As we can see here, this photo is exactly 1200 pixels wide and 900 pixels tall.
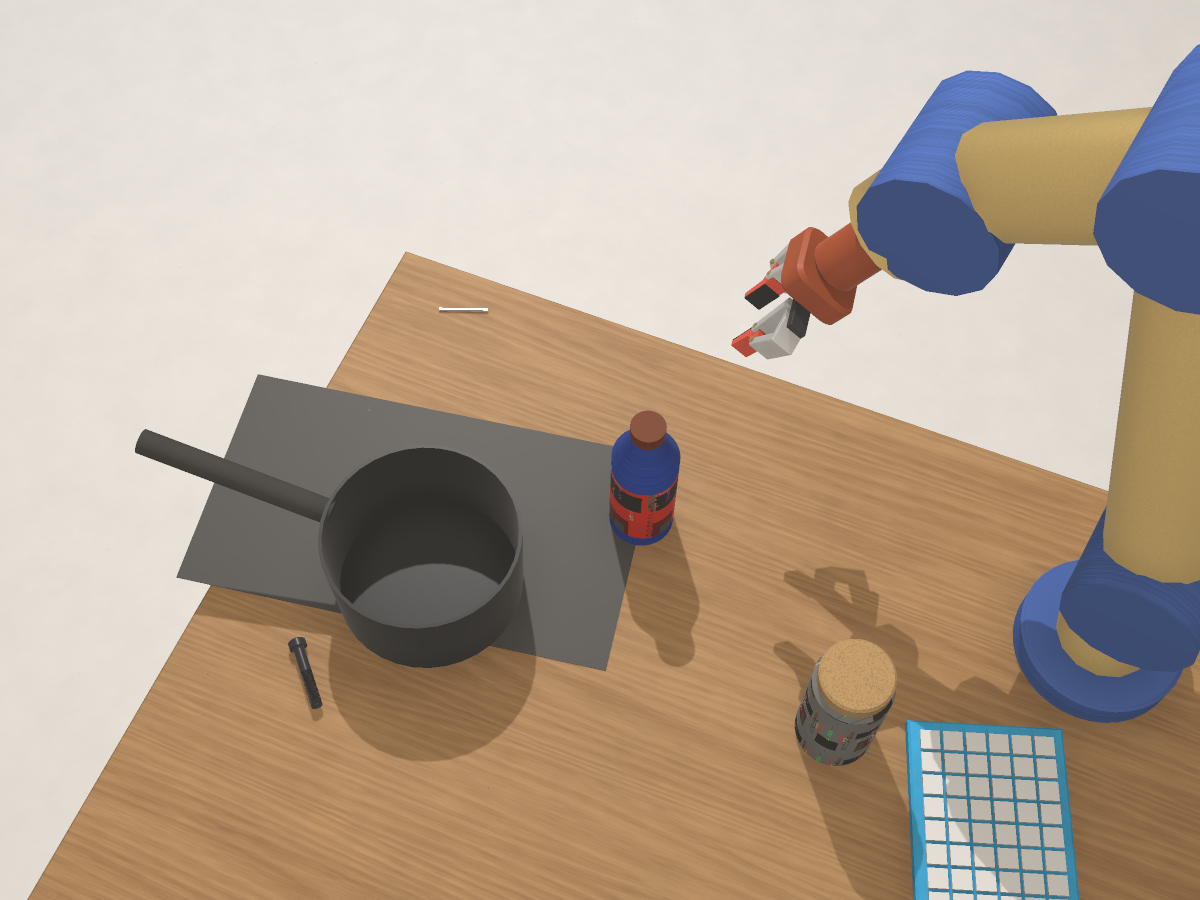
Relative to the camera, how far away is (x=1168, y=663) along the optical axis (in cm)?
112.8

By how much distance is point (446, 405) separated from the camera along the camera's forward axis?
1400mm

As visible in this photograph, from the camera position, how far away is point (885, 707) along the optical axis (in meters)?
1.14

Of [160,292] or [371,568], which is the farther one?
[160,292]

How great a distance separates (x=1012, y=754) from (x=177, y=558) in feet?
4.16

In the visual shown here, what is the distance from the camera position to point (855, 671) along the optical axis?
113.3 cm

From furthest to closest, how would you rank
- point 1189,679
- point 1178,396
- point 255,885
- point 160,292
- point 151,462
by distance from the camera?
point 160,292
point 151,462
point 1189,679
point 255,885
point 1178,396

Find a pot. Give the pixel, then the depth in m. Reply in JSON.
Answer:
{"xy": [400, 544], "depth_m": 1.323}

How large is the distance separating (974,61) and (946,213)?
1703mm

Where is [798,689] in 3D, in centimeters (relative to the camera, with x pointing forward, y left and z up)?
(126.5, -17.0, -20.5)

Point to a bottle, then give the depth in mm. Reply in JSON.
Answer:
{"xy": [643, 480], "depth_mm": 1227}

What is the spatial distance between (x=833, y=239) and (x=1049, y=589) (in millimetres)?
391

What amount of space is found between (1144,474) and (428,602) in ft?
2.00

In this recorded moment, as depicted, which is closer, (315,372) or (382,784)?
(382,784)

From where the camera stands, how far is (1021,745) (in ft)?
4.02

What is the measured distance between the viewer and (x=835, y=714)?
113.5cm

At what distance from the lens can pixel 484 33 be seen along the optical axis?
257.1 cm

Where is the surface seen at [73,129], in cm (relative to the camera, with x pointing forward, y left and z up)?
(245.4, 87.6, 53.3)

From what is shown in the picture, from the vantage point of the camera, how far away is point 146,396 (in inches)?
86.69
